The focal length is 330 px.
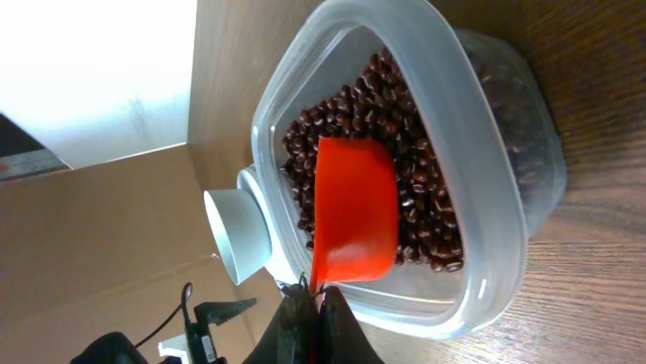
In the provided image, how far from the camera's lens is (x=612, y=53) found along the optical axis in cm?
10.5

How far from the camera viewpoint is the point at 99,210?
1064 millimetres

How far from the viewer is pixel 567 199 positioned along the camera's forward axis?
0.420 feet

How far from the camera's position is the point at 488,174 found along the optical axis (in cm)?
7.6

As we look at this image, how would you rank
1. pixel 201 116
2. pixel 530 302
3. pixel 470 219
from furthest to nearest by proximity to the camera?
pixel 201 116
pixel 530 302
pixel 470 219

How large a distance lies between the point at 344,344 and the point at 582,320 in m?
0.132

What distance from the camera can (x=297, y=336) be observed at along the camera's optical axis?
0.065m

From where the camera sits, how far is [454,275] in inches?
5.22

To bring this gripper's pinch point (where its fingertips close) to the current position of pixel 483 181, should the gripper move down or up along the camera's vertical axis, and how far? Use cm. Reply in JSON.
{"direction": "up", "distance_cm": 3.5}

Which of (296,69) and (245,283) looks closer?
(296,69)

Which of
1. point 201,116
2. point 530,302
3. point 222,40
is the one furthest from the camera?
point 201,116

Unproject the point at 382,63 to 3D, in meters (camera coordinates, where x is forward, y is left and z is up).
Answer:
(0.136, -0.026, 0.049)

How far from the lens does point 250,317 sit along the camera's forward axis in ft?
3.320

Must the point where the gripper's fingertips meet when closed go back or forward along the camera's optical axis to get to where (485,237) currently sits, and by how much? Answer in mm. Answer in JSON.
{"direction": "back", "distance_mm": 18}

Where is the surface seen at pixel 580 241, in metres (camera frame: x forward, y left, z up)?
(0.128, -0.103, -0.024)

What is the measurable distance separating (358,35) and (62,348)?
50.53 inches

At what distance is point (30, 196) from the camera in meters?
1.000

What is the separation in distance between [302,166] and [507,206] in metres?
0.136

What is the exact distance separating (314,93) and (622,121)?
120 millimetres

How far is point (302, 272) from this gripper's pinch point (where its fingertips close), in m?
0.113

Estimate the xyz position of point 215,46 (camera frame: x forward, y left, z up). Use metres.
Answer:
(0.510, 0.164, 0.211)

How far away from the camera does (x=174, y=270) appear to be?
3.680ft

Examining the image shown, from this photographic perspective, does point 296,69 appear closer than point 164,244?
Yes

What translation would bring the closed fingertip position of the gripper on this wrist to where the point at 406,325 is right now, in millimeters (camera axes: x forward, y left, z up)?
(21, -31, -16)

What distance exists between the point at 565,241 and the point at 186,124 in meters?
1.058

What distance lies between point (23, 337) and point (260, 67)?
1139 millimetres

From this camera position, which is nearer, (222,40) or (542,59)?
(542,59)
